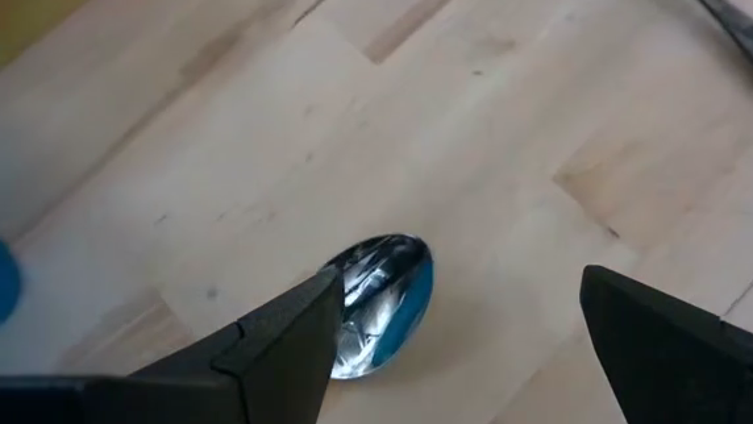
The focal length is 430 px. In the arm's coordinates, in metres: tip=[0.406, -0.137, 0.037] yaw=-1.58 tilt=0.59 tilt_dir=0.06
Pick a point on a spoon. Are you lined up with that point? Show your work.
Spoon: at (385, 265)
Going straight down, the gripper lands at: (459, 294)
Error right in the image ≈ -0.025 m
Error up in the image ≈ 0.008 m
Image right, in the arm's axes = (cos(yaw), sin(yaw)) = (cos(-1.58), sin(-1.58)) = (-0.009, -1.000)
Image up, in the arm's axes = (-sin(yaw), cos(yaw)) = (1.000, -0.009)
Move = error right × image right + error up × image up = -0.025 × (-0.009, -1.000) + 0.008 × (1.000, -0.009) = (0.008, 0.025) m
Target = tip + move = (0.406, -0.137) + (0.008, 0.025) = (0.414, -0.112) m
Length of the move = √(0.008² + 0.025²) = 0.026 m
Lined up (within 0.02 m)? 0.026 ≥ 0.02, so no
